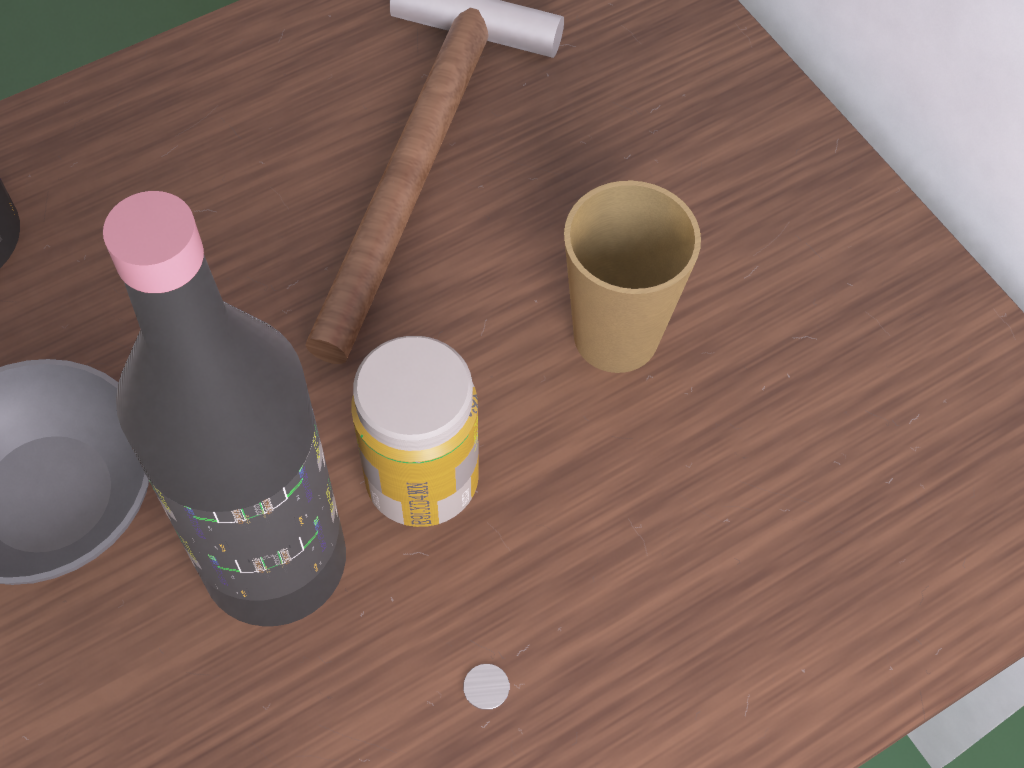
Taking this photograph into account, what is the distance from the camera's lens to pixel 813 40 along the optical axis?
3.013 ft

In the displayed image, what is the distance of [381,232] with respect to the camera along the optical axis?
0.786 meters

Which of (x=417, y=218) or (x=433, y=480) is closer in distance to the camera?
(x=433, y=480)

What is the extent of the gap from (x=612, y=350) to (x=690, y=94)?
217mm

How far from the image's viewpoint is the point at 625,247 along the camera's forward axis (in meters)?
0.752

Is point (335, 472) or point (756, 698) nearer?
point (756, 698)

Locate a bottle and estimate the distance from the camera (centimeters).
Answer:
[222,425], 52.2 centimeters

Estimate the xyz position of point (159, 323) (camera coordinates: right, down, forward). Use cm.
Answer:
(-12.4, -2.1, 47.8)

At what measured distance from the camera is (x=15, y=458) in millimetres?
737

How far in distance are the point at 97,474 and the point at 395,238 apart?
0.213 m

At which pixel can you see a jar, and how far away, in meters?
(417, 430), 0.634 meters

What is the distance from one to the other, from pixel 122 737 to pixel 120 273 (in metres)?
0.306

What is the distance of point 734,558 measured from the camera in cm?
72.1

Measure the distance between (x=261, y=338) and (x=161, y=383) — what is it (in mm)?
44

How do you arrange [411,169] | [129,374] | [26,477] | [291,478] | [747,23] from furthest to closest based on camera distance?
[747,23], [411,169], [26,477], [291,478], [129,374]

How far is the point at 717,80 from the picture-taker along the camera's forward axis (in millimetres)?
876

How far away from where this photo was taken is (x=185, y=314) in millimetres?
476

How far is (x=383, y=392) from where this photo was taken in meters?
0.644

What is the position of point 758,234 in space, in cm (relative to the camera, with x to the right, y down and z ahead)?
(14.8, -9.0, 82.0)
